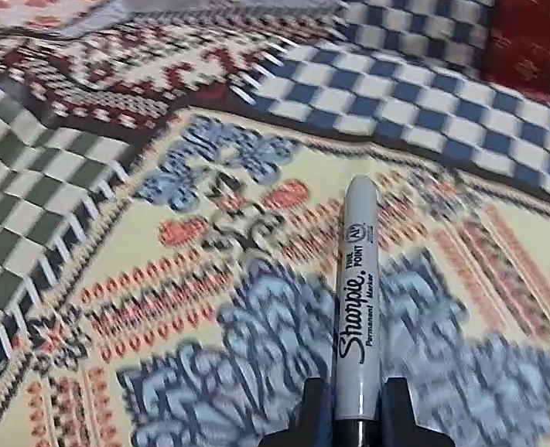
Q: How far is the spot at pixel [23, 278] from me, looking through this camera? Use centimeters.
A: ~15.9 cm
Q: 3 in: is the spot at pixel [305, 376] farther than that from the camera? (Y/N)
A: Y
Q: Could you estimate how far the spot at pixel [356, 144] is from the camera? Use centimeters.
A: ~18.5 cm
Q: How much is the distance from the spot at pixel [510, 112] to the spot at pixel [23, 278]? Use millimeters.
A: ~213 mm
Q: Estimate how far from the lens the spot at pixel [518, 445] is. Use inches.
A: ~4.3 in
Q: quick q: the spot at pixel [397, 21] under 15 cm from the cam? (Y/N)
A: N
